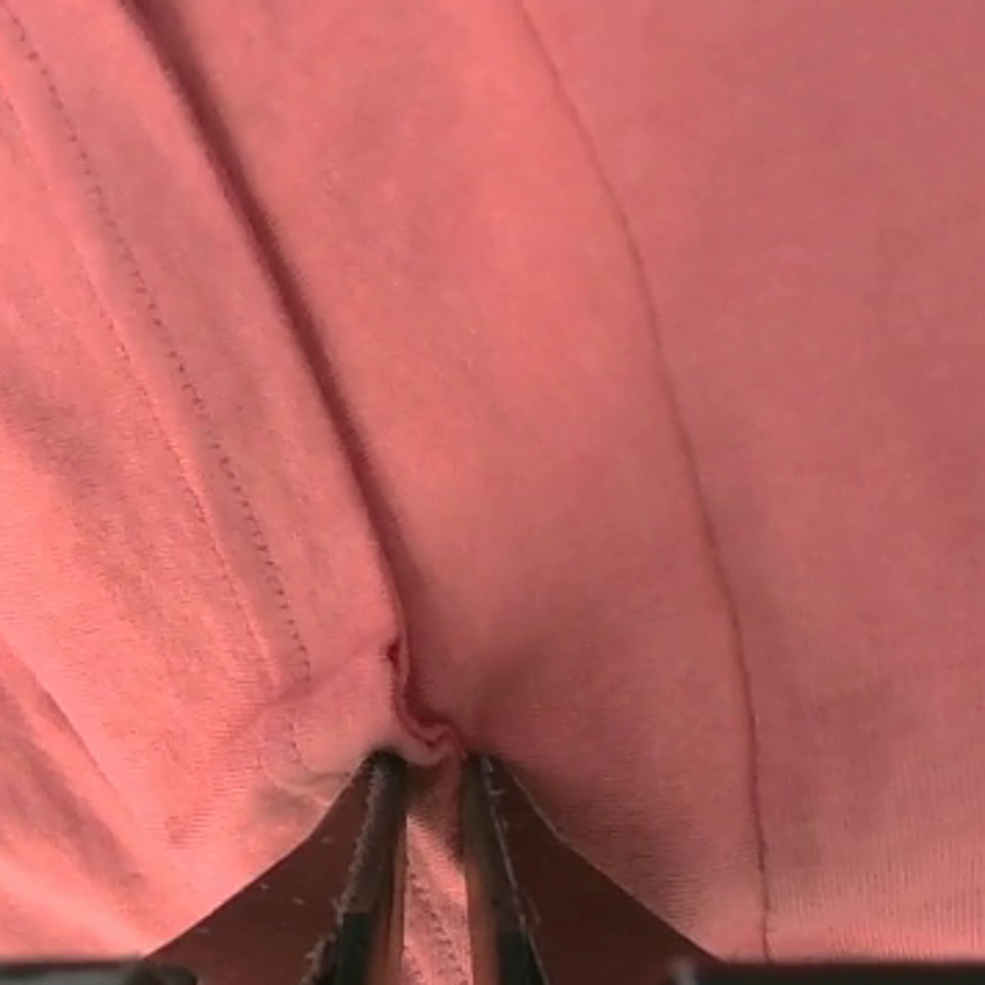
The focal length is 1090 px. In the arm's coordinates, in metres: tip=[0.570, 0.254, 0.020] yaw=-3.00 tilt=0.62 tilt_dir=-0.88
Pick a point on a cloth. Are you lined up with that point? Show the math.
Cloth: pixel (731, 394)
Going straight down, the gripper lands at: (432, 781)
Offset right in the picture ≈ 0.036 m
Offset up in the picture ≈ 0.053 m
Picture right, in the arm's axes = (cos(yaw), sin(yaw)) = (cos(-3.00), sin(-3.00)) = (-0.990, -0.141)
Picture up, in the arm's axes = (-sin(yaw), cos(yaw)) = (0.141, -0.990)
Move = offset right * picture right + offset up * picture up = 0.036 * (-0.990, -0.141) + 0.053 * (0.141, -0.990) = (-0.028, -0.058) m
Target = tip + move = (0.570, 0.254) + (-0.028, -0.058) = (0.542, 0.196) m
Length of the move = sqrt((-0.028)^2 + (-0.058)^2) = 0.064 m
Lined up (within 0.02 m)? 0.064 >= 0.02, so no
